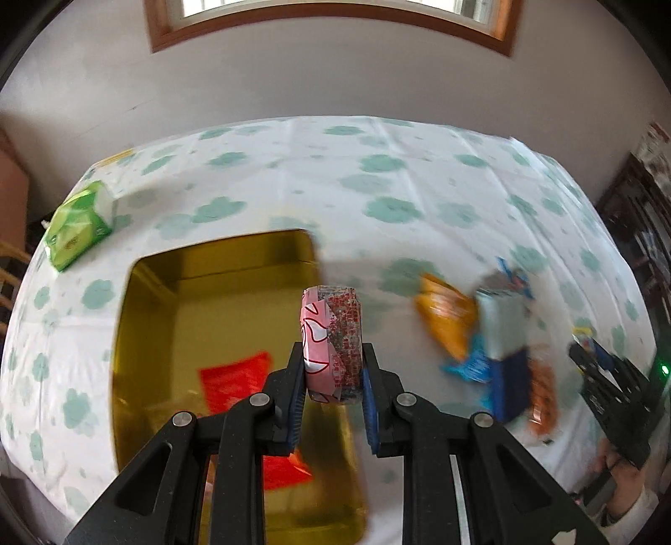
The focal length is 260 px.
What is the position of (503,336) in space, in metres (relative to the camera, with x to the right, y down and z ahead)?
(0.128, 0.039, 0.162)

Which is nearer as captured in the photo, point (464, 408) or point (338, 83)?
point (464, 408)

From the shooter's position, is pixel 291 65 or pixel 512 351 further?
pixel 291 65

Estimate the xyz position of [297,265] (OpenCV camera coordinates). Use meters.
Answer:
(-0.035, -0.019, 0.245)

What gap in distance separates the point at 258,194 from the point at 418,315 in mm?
233

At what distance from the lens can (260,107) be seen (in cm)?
89.2

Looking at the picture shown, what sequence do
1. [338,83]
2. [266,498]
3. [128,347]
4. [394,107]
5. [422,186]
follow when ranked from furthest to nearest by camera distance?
[394,107]
[338,83]
[422,186]
[128,347]
[266,498]

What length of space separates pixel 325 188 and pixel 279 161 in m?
0.10

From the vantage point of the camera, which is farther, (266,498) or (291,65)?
(291,65)

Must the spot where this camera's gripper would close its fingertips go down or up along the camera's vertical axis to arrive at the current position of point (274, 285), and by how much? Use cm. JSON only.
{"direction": "up", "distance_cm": 3.4}

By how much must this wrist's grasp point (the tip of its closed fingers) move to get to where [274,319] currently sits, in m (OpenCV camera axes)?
(-0.051, -0.005, 0.089)

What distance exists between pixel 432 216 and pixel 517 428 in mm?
252

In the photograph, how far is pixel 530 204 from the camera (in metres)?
0.32

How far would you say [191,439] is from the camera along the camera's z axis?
55 mm

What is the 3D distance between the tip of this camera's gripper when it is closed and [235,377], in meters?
0.10

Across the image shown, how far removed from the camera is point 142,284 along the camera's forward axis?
0.20 meters

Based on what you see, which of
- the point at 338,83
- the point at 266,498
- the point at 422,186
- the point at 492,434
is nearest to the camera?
the point at 492,434

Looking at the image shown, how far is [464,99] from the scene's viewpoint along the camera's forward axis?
83.8 cm

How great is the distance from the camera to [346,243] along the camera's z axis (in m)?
0.26

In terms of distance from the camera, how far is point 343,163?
0.34 m

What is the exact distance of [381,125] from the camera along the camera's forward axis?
41.1 cm

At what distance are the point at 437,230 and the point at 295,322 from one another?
0.619 ft

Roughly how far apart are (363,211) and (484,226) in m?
0.16

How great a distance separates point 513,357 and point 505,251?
0.16m

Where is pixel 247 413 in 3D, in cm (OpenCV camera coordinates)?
(-2.6, 3.9, 6.8)

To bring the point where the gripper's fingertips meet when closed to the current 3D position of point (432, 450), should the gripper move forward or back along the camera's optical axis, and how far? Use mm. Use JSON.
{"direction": "back", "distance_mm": 78}

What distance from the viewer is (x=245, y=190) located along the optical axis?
11.91 inches
